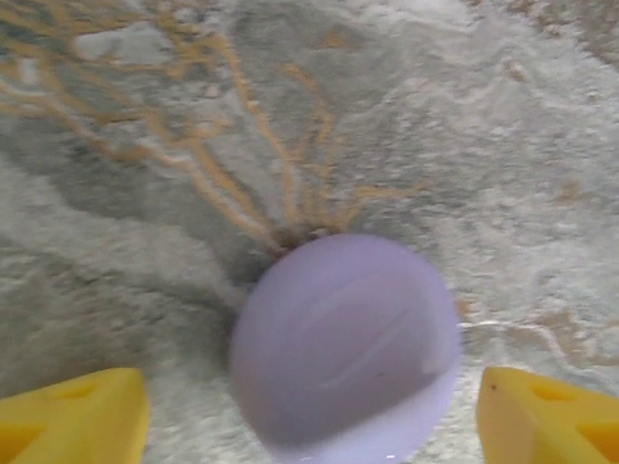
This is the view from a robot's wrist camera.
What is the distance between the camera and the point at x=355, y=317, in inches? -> 3.7 inches
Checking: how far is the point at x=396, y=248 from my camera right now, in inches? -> 4.1 inches
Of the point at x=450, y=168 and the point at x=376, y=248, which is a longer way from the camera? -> the point at x=450, y=168
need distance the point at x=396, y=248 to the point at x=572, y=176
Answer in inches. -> 2.9 inches
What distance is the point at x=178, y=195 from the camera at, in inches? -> 3.8 inches
